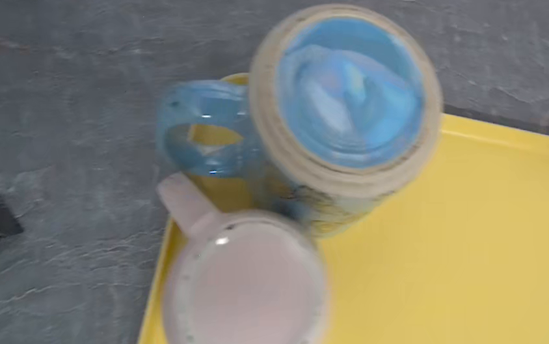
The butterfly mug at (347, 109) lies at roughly 17.3 cm from the camera.
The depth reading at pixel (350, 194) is 16.8 cm.
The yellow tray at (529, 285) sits 27.3 cm from the camera.
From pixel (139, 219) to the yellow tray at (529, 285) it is 25.1 cm.
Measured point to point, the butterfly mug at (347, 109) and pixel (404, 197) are 13.1 cm apart.
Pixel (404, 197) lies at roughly 28.4 cm from the camera.
